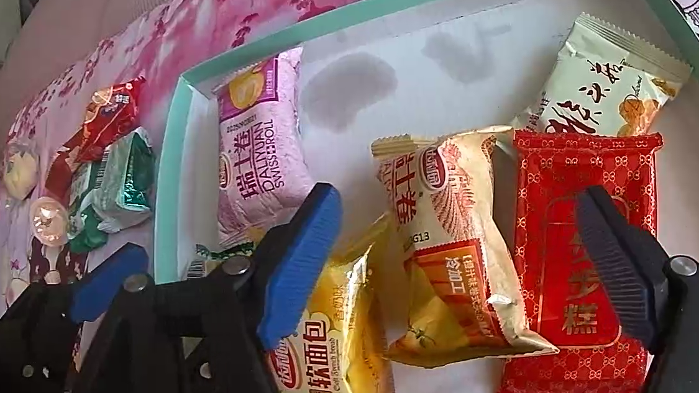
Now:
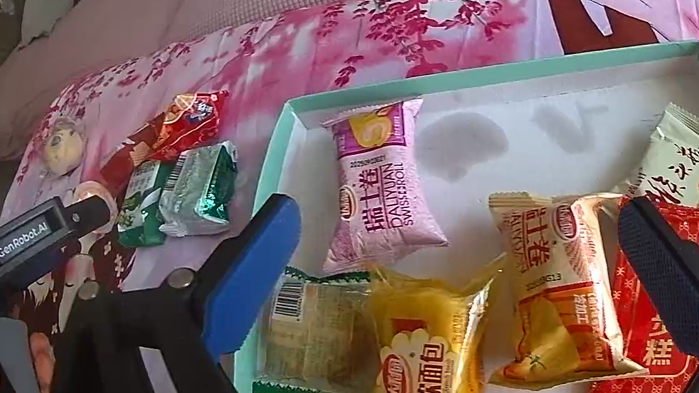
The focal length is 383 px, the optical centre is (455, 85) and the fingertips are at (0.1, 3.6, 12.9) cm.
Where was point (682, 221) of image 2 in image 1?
[595, 156]
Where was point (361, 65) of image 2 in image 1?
[256, 23]
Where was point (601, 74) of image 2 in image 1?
out of view
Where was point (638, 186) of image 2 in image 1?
[540, 115]
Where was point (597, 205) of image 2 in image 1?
[488, 141]
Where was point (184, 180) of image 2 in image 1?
[108, 175]
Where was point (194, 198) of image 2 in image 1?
[115, 191]
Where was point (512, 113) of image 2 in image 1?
[401, 47]
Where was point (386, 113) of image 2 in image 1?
[261, 68]
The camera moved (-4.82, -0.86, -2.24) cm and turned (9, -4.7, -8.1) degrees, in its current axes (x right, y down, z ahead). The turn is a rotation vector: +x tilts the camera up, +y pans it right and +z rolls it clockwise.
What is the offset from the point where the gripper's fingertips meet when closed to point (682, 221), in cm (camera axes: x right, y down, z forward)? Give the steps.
Same point in image 1: (595, 156)
Lens distortion: too large to triangulate
Depth: about 14.7 cm
Right of the camera: about 10.5 cm
Down from the camera: about 6.3 cm
Offset = (right, down, depth) - fingertips = (10.5, 6.3, 14.7) - (0.1, 3.6, 12.9) = (10.4, 2.7, 1.8) cm
Between the fingers? no
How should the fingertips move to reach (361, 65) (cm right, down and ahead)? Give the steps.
Same point in image 1: (256, 23)
Lens distortion: too large to triangulate
Depth: about 29.2 cm
Right of the camera: about -7.3 cm
Down from the camera: about -1.6 cm
Offset = (right, down, depth) - fingertips = (-7.3, -1.6, 29.2) - (0.1, 3.6, 12.9) = (-7.4, -5.2, 16.3) cm
Between the fingers? no
